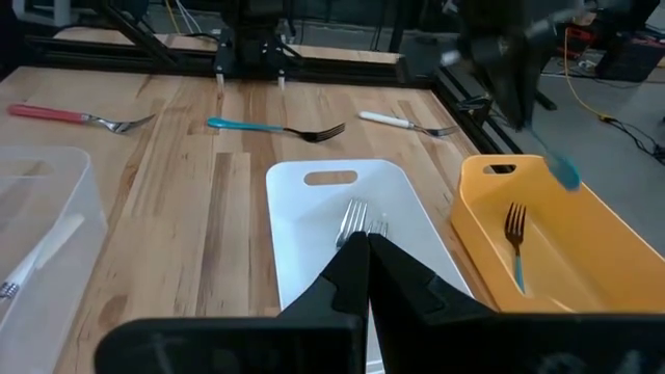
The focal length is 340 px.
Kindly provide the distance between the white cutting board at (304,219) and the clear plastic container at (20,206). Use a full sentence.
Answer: The distance separating the white cutting board at (304,219) and the clear plastic container at (20,206) is roughly 0.285 meters.
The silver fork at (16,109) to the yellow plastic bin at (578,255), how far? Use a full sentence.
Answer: The Euclidean distance from the silver fork at (16,109) to the yellow plastic bin at (578,255) measures 0.728 meters.
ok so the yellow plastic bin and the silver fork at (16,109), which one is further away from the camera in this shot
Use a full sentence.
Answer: Between the silver fork at (16,109) and the yellow plastic bin, the one that lies farther from the camera is the silver fork.
